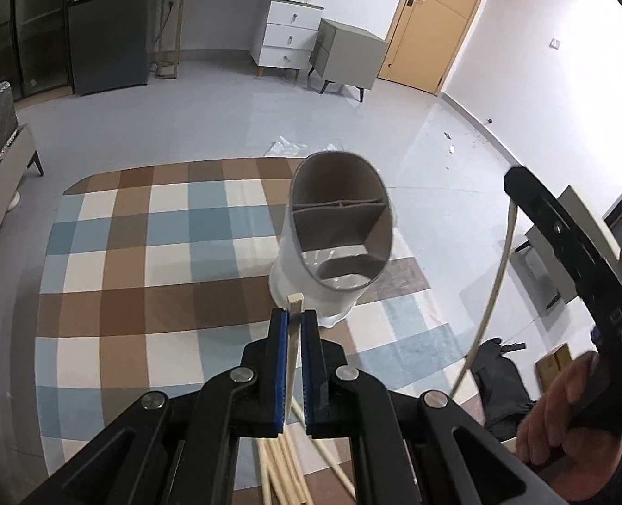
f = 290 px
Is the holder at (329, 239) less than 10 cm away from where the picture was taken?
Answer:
Nope
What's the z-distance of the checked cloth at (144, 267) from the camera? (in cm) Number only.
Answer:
32.2
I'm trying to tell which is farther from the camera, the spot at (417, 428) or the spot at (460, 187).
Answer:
spot at (460, 187)
